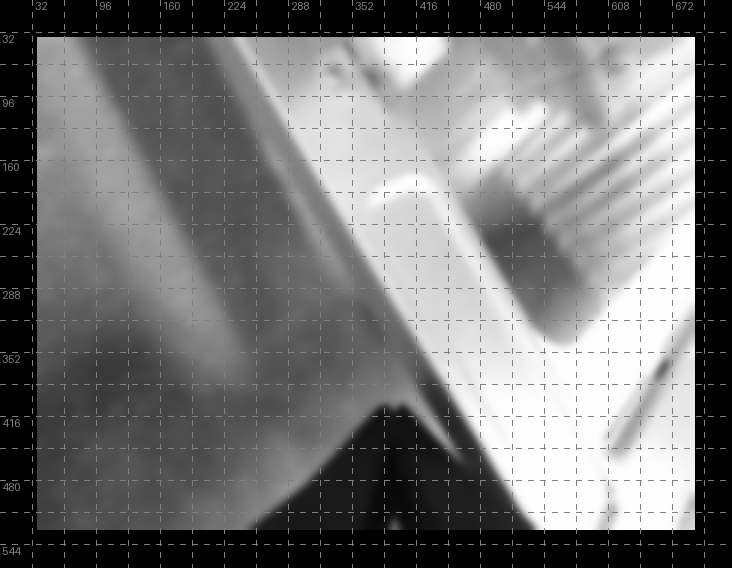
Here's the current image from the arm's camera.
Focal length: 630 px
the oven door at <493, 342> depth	10.5 cm
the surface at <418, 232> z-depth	10.3 cm
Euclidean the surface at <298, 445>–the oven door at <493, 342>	7.2 cm
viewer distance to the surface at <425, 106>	21.7 cm
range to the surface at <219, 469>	14.2 cm
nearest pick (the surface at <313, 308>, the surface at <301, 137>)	The surface at <301, 137>
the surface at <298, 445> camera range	15.7 cm
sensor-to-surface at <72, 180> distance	13.8 cm
